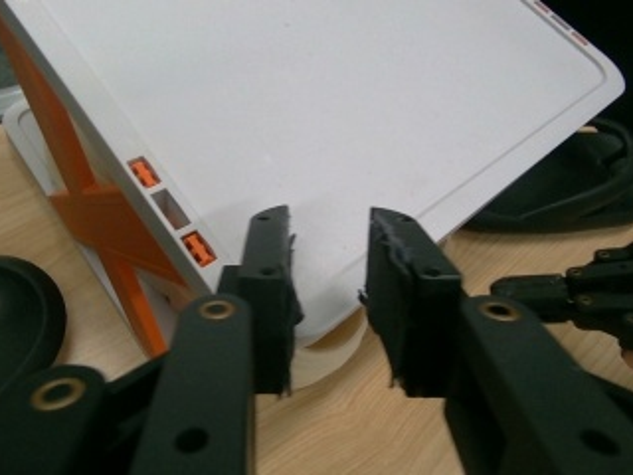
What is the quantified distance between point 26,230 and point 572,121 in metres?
0.31

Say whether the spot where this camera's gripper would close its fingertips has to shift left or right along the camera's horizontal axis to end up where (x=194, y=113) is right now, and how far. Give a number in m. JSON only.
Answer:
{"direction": "left", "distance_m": 0.039}

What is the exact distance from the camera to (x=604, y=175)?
0.44 metres

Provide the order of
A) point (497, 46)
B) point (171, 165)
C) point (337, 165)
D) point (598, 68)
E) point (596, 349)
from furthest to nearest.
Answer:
point (596, 349) → point (598, 68) → point (497, 46) → point (337, 165) → point (171, 165)

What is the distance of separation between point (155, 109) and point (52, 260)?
186mm

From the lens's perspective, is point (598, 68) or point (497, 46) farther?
point (598, 68)

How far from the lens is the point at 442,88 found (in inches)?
6.85

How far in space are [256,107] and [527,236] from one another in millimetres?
344

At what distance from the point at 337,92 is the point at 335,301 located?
83 millimetres

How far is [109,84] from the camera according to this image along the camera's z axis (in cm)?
12.1

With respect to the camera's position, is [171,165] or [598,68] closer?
[171,165]

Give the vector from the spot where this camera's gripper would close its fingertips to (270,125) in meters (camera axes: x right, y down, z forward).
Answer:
(-0.017, -0.037, 0.023)

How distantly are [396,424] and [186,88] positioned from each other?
0.792 feet

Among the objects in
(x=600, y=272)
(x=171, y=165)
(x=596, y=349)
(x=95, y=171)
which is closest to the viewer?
(x=171, y=165)

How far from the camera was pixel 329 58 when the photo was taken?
15.9 cm

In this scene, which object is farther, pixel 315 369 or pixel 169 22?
pixel 315 369

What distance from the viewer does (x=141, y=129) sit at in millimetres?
118

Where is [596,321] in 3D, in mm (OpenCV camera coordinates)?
(160, 48, 257)

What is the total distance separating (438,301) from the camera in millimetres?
77

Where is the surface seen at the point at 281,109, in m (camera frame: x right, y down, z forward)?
(-0.011, -0.042, 0.139)

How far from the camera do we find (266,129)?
0.438 feet

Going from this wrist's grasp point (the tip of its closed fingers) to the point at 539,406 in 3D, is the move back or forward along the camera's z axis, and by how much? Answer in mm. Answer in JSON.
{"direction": "back", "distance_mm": 57}

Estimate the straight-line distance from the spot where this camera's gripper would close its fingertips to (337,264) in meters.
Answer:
0.007

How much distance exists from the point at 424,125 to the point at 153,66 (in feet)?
0.31

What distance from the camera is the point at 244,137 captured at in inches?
5.09

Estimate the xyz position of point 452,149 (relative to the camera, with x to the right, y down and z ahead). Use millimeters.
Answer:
(48, -32, 158)

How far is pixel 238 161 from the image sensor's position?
0.409 ft
